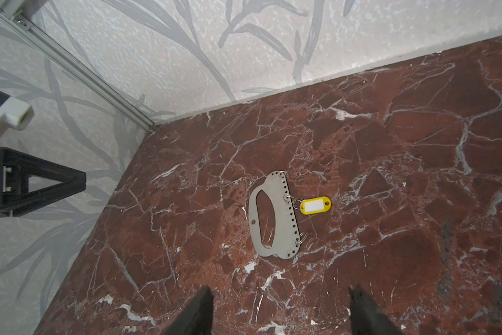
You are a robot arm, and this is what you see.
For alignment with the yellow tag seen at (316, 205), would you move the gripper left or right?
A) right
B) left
A
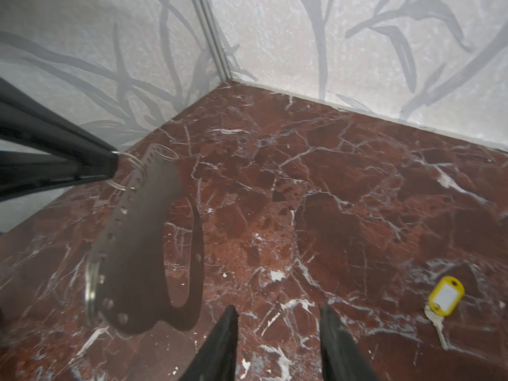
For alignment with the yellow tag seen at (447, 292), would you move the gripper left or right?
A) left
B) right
B
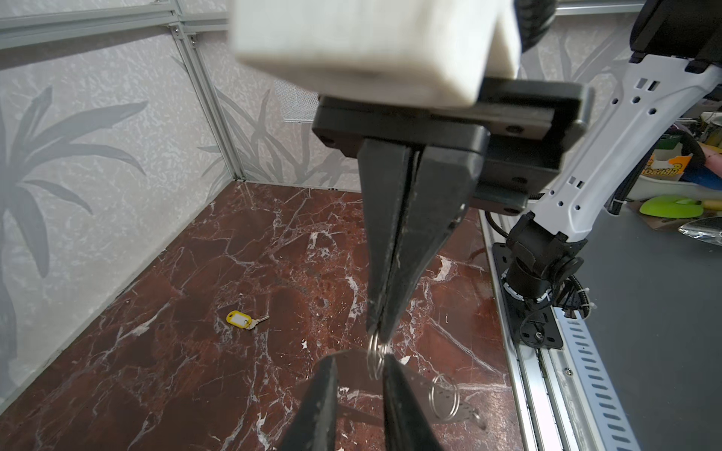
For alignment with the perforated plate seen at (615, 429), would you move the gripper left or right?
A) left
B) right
B
